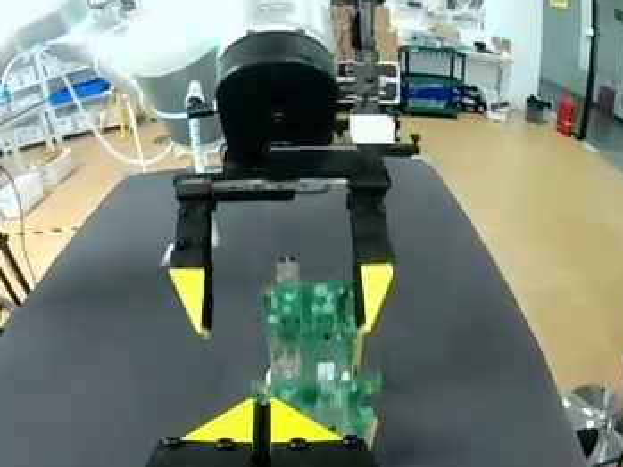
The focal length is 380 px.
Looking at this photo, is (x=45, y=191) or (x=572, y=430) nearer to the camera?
(x=572, y=430)

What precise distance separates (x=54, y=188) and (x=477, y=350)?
3513 millimetres

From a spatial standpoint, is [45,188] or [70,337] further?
[45,188]

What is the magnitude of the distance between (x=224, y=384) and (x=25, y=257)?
2.297 metres

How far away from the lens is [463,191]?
228.9cm

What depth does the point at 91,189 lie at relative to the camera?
264.1 centimetres

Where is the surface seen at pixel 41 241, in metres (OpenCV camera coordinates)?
(-1.784, 0.015, 2.049)

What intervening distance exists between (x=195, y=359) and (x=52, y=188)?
130.28 inches

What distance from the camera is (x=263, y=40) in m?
0.182

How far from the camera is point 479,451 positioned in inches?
10.24

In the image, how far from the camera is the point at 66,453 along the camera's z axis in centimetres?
25.2

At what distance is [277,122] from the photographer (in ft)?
0.679

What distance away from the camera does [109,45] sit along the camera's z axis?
0.433 meters

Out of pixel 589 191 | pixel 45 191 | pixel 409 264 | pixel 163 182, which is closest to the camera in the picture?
pixel 409 264

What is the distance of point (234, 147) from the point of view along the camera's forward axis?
0.227m

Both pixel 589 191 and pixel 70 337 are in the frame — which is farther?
pixel 589 191

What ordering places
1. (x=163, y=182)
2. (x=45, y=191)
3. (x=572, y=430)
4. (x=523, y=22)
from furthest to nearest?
(x=523, y=22), (x=45, y=191), (x=163, y=182), (x=572, y=430)

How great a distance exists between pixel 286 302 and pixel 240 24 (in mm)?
207

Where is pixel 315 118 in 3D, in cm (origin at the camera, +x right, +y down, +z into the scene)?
(0.3, -6.5, 20.7)

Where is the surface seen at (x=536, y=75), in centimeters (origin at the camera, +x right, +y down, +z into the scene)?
(288.1, -205.5, 387.2)

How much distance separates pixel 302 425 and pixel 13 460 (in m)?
0.364

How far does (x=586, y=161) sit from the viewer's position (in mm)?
2825

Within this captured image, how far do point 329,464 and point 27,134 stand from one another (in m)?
5.329
